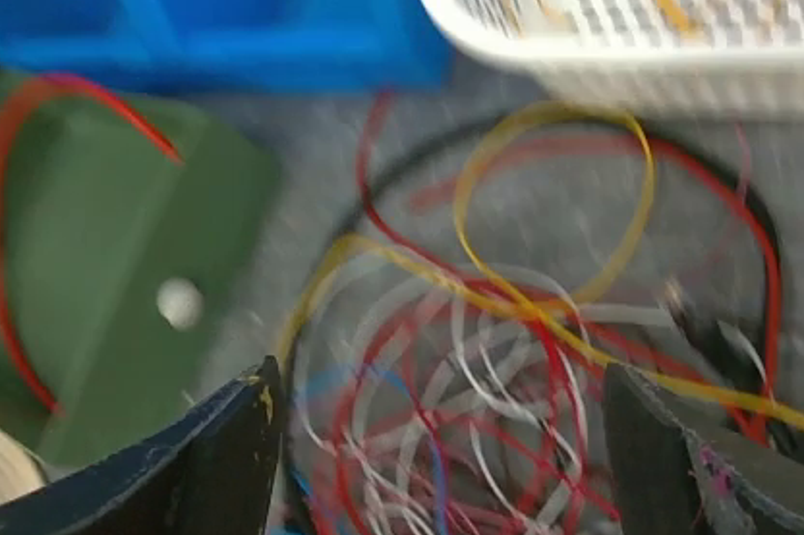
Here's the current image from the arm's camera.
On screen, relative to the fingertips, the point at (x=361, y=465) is lower.
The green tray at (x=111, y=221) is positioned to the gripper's left.
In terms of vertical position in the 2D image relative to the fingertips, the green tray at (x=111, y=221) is further up.
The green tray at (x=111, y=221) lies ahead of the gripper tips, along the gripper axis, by 25 cm.
